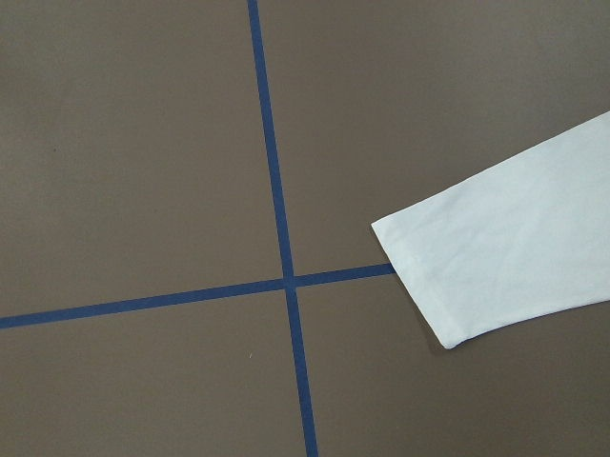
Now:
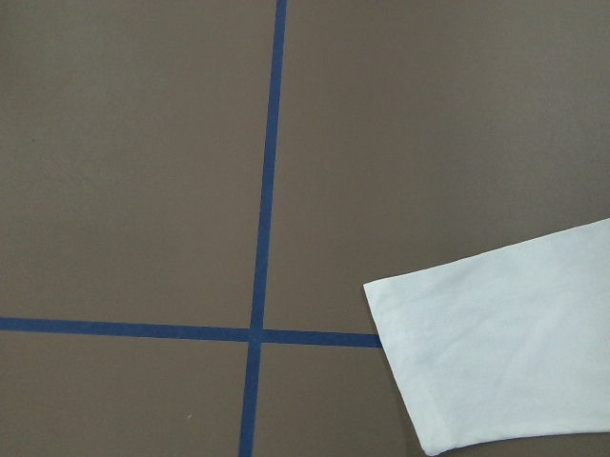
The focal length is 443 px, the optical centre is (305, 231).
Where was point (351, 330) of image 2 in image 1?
[368, 263]
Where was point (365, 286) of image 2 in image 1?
[373, 224]
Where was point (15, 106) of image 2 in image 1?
[29, 121]
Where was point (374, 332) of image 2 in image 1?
[387, 262]
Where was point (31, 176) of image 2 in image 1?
[63, 183]
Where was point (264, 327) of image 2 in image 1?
[295, 274]
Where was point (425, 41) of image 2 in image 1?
out of view
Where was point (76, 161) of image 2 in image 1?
[99, 162]
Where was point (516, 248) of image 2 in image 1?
[495, 169]
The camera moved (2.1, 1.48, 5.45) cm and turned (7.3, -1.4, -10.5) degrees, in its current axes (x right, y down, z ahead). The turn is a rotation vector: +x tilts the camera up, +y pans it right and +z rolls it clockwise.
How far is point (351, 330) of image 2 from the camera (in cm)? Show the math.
In image 1: (368, 263)
Lens distortion: small
Corrected for the turn = (368, 263) rotated by (-7.3, 1.4, 10.5) degrees = (368, 333)
Shift in x = 368 - 351 = 17 px
Pixels from centre = 368 - 305 = 63 px
Depth = (focal length × move right - pixels from centre × move ahead) / shift = (443 × 2.1 - 63 × 5.45) / 17 = (930.3 - 343.35) / 17 = 586.95 / 17 = 34.5 cm
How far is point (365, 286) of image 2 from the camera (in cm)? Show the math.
In image 1: (373, 224)
Lens distortion: small
Corrected for the turn = (373, 224) rotated by (-7.3, 1.4, 10.5) degrees = (380, 294)
Shift in x = 380 - 365 = 15 px
Pixels from centre = 380 - 305 = 75 px
Depth = (focal length × move right - pixels from centre × move ahead) / shift = (443 × 2.1 - 75 × 5.45) / 15 = (930.3 - 408.75) / 15 = 521.55 / 15 = 34.8 cm
